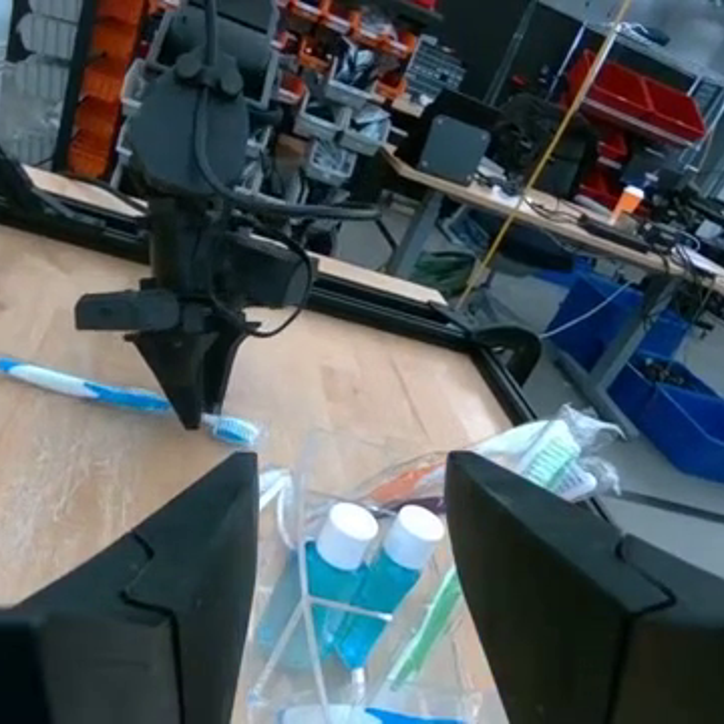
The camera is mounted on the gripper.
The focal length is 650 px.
1. open gripper how much for the white cap at <350, 529>? (Unit: inches)
0.8 inches
2. What's the 3D distance the blue-bristled toothbrush at <234, 431> to the white cap at <350, 529>? (Unit: inches)
8.1 inches
3. From where this photo was taken, how far away is the white cap at <350, 529>? (Unit: inches)
10.8 inches
